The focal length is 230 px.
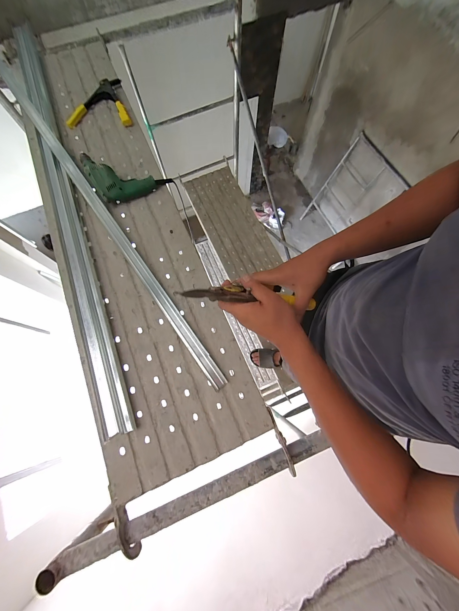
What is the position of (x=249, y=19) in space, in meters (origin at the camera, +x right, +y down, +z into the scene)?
(0.144, -2.093, 1.694)

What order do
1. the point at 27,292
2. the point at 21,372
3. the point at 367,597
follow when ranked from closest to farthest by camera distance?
1. the point at 367,597
2. the point at 21,372
3. the point at 27,292

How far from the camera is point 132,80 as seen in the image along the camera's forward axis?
3.728 feet

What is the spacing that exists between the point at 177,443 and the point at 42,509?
1405 mm

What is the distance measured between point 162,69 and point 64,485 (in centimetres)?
233.2

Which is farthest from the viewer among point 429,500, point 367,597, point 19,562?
point 19,562

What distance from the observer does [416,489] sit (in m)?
0.261

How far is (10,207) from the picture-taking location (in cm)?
162.3

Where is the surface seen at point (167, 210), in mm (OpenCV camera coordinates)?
(-204, -312, 761)

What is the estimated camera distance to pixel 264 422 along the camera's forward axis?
55.3cm

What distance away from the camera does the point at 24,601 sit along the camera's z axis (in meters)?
1.066

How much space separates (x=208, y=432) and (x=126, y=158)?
2.974ft

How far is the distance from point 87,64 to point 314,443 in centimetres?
152.5

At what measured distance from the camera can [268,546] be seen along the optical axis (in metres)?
0.730

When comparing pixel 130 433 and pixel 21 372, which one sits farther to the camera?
pixel 21 372

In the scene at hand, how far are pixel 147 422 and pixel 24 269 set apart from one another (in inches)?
87.15

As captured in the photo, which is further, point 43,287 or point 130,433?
point 43,287

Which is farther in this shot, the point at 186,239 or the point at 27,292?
the point at 27,292

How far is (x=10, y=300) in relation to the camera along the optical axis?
192.3 cm

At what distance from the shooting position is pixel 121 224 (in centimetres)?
73.0

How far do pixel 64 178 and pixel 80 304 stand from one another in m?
0.447

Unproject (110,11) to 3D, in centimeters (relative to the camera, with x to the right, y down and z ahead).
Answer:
(-60.1, -148.3, 116.8)

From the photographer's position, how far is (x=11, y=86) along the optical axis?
820 millimetres
